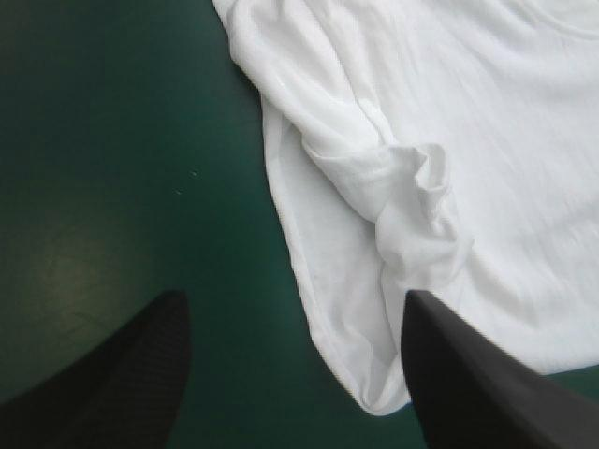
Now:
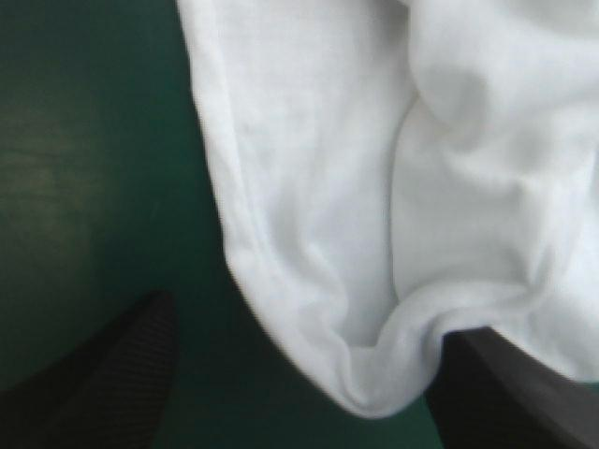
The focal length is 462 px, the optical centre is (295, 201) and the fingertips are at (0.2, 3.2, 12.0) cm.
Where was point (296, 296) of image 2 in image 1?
[345, 351]
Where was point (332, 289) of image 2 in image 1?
[363, 346]
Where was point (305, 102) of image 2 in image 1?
[339, 263]
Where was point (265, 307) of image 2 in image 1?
[330, 357]
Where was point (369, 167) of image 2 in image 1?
[371, 289]
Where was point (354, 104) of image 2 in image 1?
[360, 262]
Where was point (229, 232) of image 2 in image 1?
[311, 324]
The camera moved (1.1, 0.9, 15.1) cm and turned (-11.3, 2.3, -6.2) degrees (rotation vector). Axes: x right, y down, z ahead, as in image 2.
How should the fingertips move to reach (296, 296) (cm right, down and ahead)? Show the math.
In image 1: (345, 351)
Lens distortion: small
Corrected for the turn = (345, 351) rotated by (11.3, -2.3, 6.2) degrees = (314, 258)
Parallax in y = 258 − 296 = -38 px
Pixels from centre = 258 − 201 = 57 px
Depth = (focal length × move down − pixels from centre × move ahead) / parallax = (462 × 0.9 − 57 × 15.1) / (-38) = (415.8 − 860.7) / (-38) = -444.9 / (-38) = 11.7 cm
Right of the camera = (x − centre x) × depth / focal length = (296 − 295) × 11.7 / 462 = 0.0 cm
Down from the camera = (y − centre y) × depth / focal length = (296 − 201) × 11.7 / 462 = 2.4 cm
Offset = (right, down, depth) − fingertips = (0.0, 2.4, 11.7) − (0.2, 3.2, 12.0) = (-0.2, -0.8, -0.3) cm
Between the fingers? yes
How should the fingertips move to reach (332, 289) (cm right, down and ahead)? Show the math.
In image 1: (363, 346)
Lens distortion: small
Corrected for the turn = (363, 346) rotated by (11.3, -2.3, 6.2) degrees = (331, 255)
Parallax in y = 255 − 289 = -34 px
Pixels from centre = 255 − 201 = 54 px
Depth = (focal length × move down − pixels from centre × move ahead) / parallax = (462 × 0.9 − 54 × 15.1) / (-34) = (415.8 − 815.4) / (-34) = -399.6 / (-34) = 11.8 cm
Right of the camera = (x − centre x) × depth / focal length = (332 − 295) × 11.8 / 462 = 0.9 cm
Down from the camera = (y − centre y) × depth / focal length = (289 − 201) × 11.8 / 462 = 2.2 cm
Offset = (right, down, depth) − fingertips = (0.9, 2.2, 11.8) − (0.2, 3.2, 12.0) = (0.7, -1.0, -0.2) cm
Between the fingers? yes
